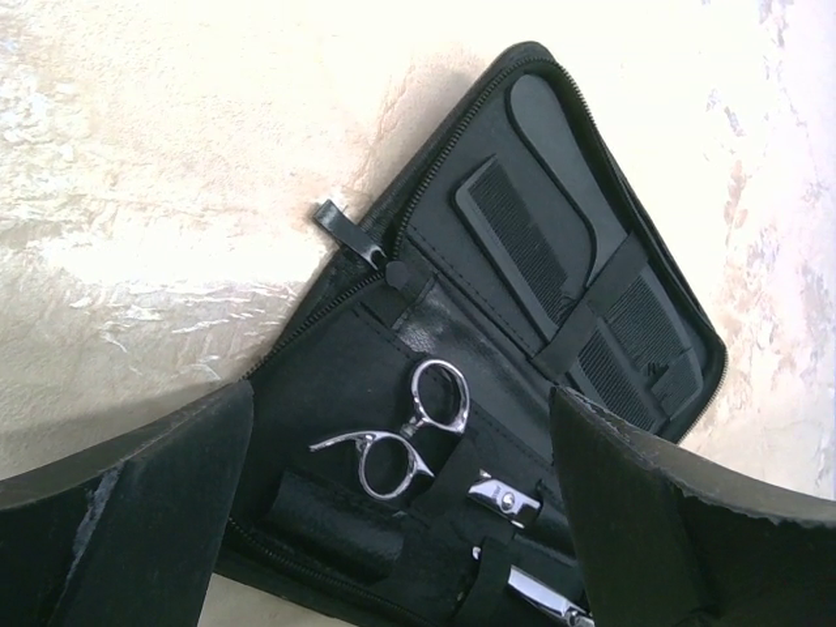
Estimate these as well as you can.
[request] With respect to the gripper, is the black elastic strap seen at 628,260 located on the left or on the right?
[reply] Right.
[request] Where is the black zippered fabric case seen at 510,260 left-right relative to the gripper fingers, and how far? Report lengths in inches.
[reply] That's 1.7 inches to the right.
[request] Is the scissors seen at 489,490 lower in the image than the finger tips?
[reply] Yes.
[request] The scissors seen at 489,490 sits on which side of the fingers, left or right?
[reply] My answer: right.
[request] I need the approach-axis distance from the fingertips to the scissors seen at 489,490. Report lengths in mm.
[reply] The scissors seen at 489,490 is 5 millimeters ahead.
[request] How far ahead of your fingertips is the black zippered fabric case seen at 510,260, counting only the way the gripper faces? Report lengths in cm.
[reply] Still 7.6 centimeters.
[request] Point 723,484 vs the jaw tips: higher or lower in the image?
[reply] In the image, point 723,484 appears lower than the jaw tips.
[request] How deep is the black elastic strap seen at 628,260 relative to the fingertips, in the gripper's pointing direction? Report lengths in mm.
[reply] The black elastic strap seen at 628,260 is 109 millimeters ahead.
